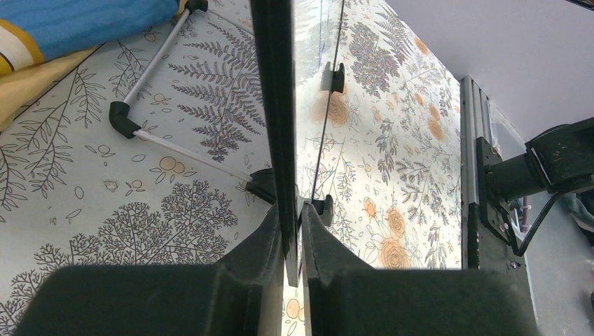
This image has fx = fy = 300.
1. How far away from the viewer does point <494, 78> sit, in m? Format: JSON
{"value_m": 0.670}
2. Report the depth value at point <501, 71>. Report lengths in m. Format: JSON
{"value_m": 0.655}
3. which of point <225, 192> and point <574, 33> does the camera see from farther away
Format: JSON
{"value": "point <574, 33>"}
